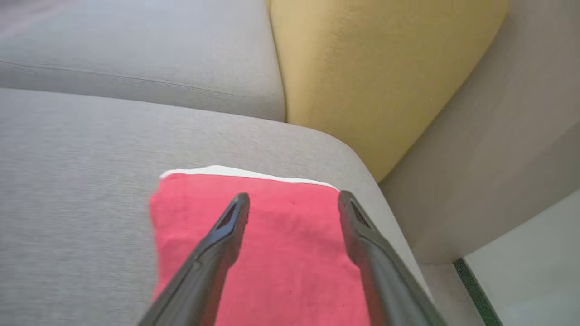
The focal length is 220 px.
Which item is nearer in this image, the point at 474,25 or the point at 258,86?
the point at 474,25

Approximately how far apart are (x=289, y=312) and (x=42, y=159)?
0.264 meters

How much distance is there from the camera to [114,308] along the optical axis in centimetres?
14.1

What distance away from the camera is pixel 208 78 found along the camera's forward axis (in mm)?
447

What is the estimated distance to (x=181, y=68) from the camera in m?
0.440

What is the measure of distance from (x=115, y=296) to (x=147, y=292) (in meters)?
0.019

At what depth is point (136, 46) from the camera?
0.444m

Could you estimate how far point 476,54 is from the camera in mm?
370

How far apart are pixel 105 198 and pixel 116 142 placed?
8.3cm

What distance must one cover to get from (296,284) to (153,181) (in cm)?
16.6

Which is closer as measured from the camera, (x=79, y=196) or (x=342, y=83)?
(x=79, y=196)

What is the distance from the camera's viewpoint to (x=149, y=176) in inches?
8.61

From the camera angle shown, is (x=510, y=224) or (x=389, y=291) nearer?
(x=389, y=291)

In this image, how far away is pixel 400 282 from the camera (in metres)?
0.064

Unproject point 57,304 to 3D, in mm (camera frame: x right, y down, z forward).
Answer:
(-148, 79, 133)

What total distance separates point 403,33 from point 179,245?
1.364ft

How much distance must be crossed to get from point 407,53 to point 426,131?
0.779ft

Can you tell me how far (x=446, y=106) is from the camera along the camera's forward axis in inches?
19.19

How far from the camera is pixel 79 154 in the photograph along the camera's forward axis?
8.47 inches

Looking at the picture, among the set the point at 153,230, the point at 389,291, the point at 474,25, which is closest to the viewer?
the point at 389,291

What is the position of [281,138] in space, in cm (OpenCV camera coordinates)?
(-1.4, -6.6, 34.6)

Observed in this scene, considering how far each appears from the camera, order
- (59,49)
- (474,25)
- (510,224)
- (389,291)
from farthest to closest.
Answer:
(510,224) > (59,49) > (474,25) > (389,291)

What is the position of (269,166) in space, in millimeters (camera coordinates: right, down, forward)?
(-26, -19, 282)
